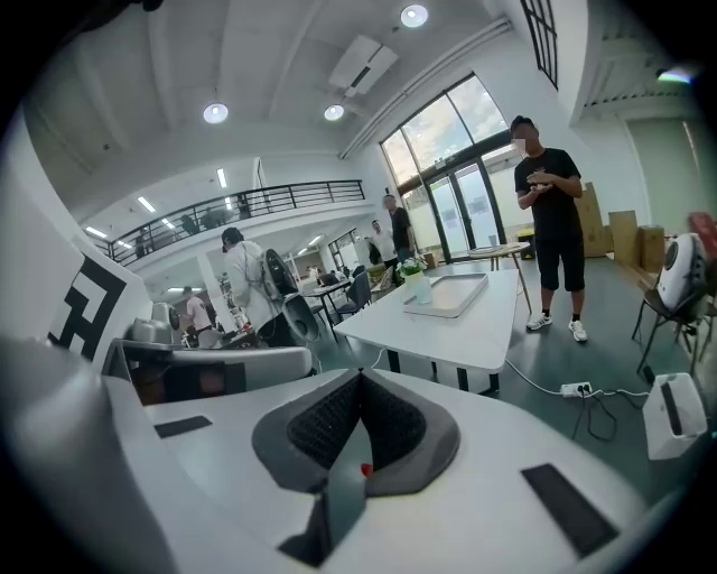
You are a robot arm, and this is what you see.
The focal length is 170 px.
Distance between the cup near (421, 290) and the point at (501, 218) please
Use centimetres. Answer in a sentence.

A string stretched from the cup near (421, 290) to the point at (501, 218) would measure 410.8 cm.

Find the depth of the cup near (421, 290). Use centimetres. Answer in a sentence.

Measured from the camera, the cup near (421, 290) is 67.4 cm away.

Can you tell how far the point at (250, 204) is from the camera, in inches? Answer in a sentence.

Looking through the camera, the point at (250, 204) is about 148.2 in away.

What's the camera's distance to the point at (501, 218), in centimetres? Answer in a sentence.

In this image, the depth of the point at (501, 218) is roughly 305.0 cm.

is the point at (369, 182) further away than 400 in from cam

no

